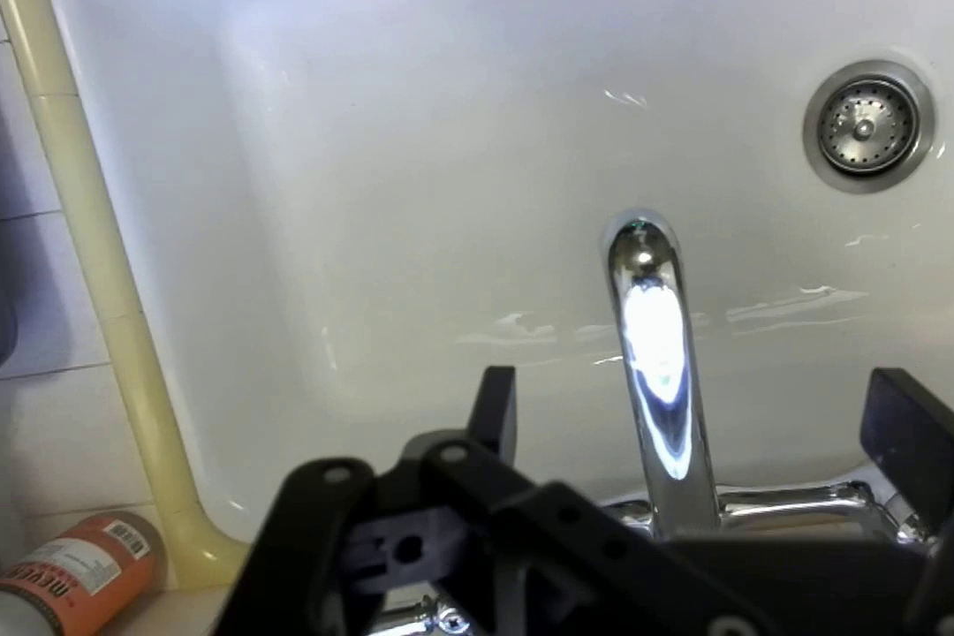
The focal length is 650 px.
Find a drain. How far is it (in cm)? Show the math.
Pixel: (869, 113)
Edges: (869, 61), (869, 192)
Size in the image = 192 - 61 = 131 px
True size: about 10.9 cm
Distance from the camera = focal length * true size / size in the image = 650 * 10.9 / 131 = 54.1 cm
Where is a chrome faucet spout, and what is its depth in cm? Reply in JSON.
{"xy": [681, 456], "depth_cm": 25.2}
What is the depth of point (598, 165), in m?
0.58
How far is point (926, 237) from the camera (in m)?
0.57
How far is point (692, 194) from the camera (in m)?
0.58
